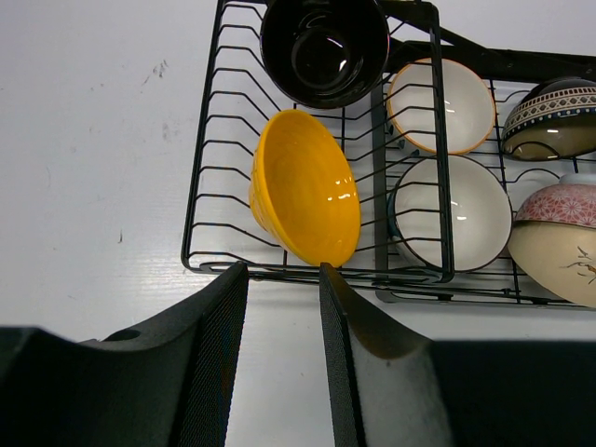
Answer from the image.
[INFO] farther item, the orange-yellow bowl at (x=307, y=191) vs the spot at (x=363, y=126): The spot at (x=363, y=126).
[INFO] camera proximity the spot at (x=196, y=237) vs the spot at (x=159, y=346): The spot at (x=159, y=346).
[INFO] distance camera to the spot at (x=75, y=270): 389 mm.
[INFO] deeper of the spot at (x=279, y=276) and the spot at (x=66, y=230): The spot at (x=66, y=230).
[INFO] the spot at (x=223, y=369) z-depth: 104 mm.
